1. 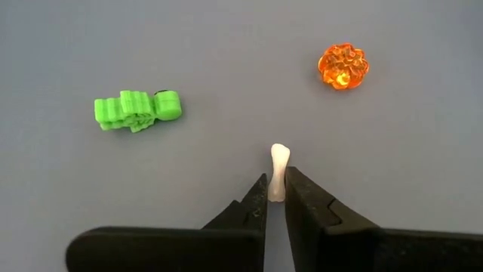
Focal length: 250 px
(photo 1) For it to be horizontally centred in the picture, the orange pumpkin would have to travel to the left.
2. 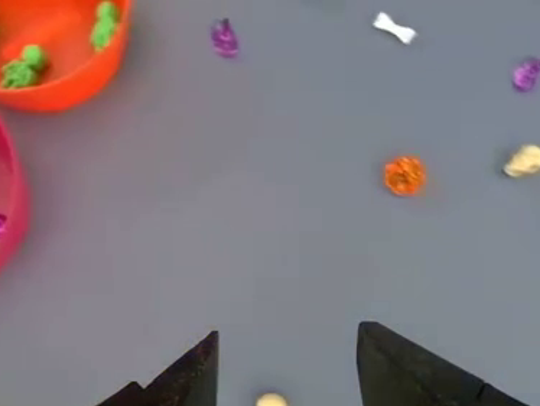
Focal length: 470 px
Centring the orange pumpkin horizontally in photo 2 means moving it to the left.
